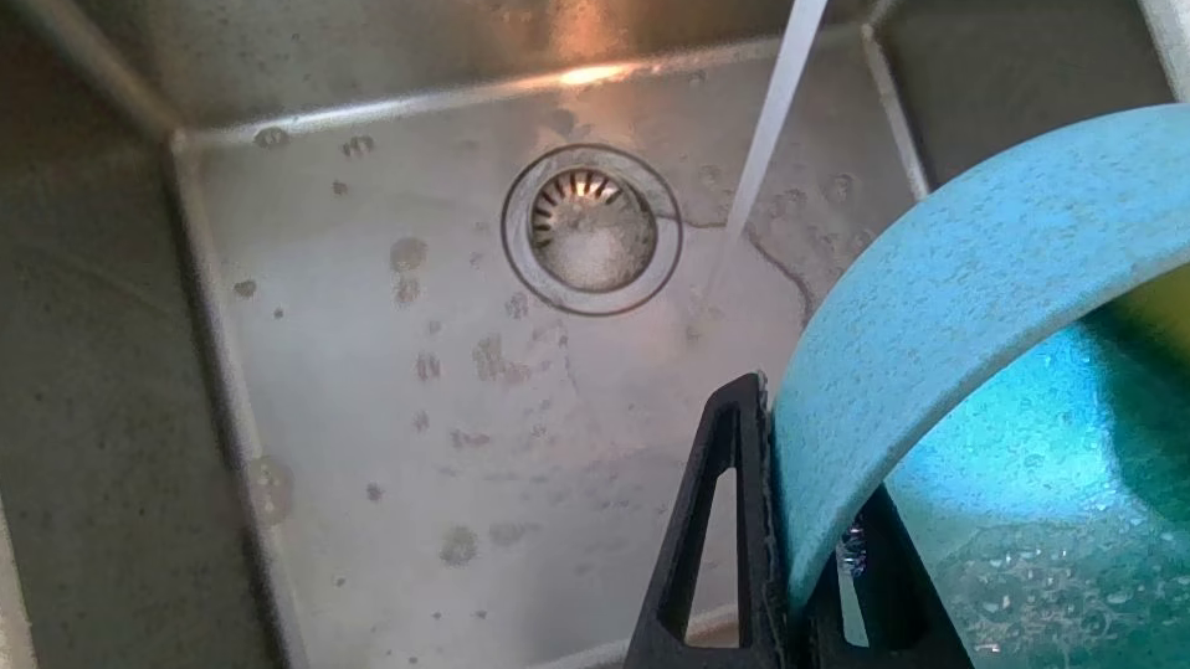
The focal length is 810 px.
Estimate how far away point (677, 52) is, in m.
0.534
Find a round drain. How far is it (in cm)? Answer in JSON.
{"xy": [591, 233], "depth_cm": 51.5}
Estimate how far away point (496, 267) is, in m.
0.500
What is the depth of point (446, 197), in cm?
49.8
